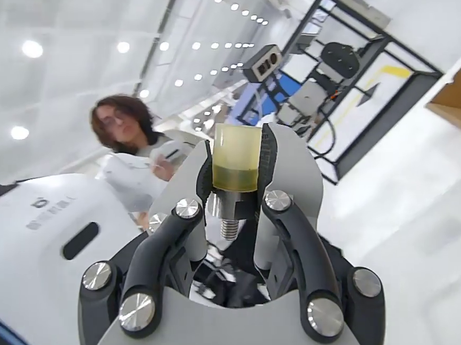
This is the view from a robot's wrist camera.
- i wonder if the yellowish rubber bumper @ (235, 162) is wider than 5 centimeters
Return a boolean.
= false
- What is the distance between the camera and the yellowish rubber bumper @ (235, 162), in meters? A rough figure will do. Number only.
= 0.12
